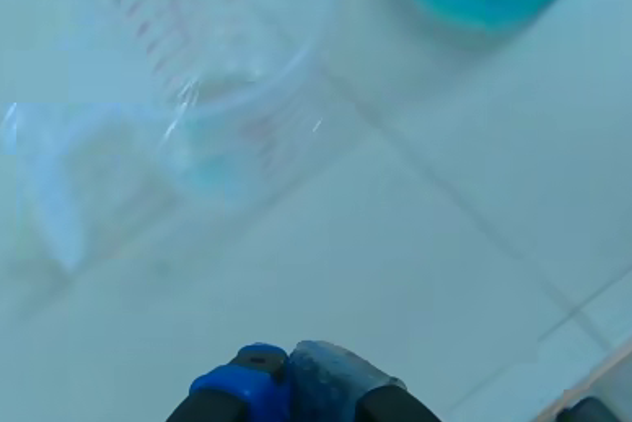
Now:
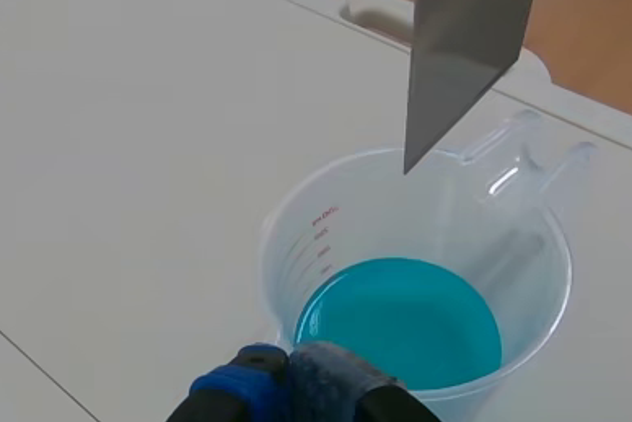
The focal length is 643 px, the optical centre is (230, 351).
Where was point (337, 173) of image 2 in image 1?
out of view
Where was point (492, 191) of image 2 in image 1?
out of view
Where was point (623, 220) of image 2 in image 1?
out of view
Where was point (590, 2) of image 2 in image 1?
out of view
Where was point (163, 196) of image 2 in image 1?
out of view
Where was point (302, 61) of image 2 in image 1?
out of view
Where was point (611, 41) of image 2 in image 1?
out of view
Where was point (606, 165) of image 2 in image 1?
out of view
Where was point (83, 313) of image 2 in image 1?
out of view
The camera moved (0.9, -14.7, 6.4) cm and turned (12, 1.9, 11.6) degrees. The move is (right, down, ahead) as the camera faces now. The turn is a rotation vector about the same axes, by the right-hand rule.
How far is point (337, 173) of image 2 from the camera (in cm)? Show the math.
In image 1: out of view, so can't triangulate
Depth ≈ 22.5 cm
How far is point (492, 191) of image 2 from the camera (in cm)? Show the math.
In image 1: out of view, so can't triangulate
Depth ≈ 22.2 cm
